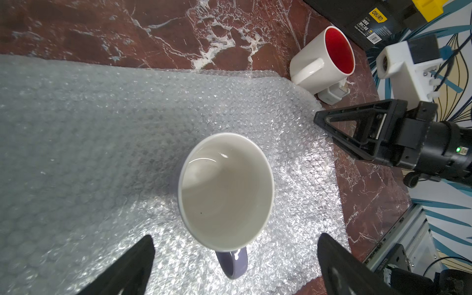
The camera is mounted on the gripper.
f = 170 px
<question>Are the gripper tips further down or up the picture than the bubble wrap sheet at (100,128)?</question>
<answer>down</answer>
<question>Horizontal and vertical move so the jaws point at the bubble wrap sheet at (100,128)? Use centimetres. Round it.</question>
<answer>14 left, 3 up</answer>
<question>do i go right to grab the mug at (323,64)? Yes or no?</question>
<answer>yes</answer>
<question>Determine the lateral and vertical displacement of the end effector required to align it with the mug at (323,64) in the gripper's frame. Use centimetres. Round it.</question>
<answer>14 right, 8 up</answer>
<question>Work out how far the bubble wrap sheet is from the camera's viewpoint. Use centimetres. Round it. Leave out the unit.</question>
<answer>17</answer>
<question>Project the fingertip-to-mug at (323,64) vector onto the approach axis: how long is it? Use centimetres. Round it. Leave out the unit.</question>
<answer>23</answer>
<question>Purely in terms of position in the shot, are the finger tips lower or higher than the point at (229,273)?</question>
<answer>higher</answer>
